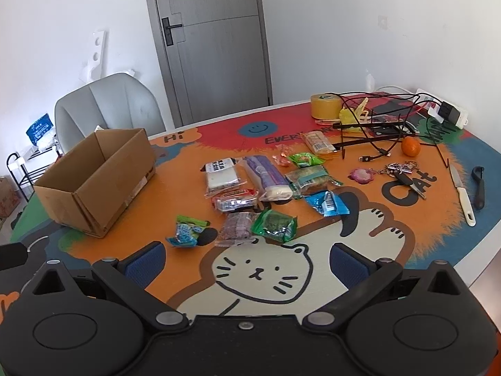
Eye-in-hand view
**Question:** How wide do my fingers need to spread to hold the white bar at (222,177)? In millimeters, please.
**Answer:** 52 millimeters.

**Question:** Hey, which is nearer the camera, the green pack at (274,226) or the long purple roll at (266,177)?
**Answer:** The green pack.

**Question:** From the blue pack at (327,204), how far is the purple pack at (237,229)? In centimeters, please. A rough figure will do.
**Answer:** 13 centimeters.

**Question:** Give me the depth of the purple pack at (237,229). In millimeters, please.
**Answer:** 332 millimeters.

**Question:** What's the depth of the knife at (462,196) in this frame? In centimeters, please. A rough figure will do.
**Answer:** 33 centimeters.

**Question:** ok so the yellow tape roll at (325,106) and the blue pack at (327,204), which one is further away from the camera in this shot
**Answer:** The yellow tape roll.

